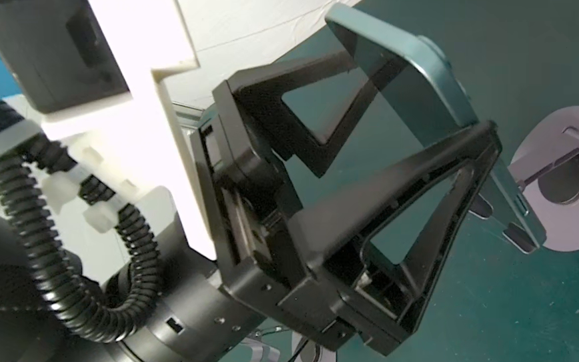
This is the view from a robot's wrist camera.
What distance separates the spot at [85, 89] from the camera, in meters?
Its depth is about 0.139 m.

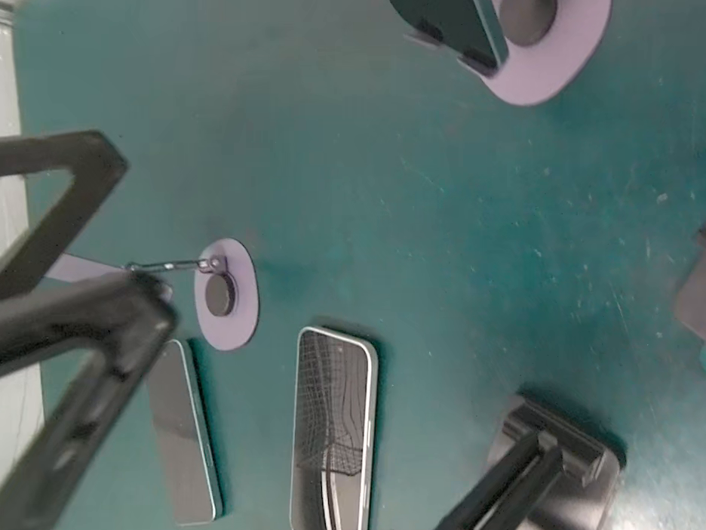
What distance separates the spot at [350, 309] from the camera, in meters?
Its depth is about 0.364 m.

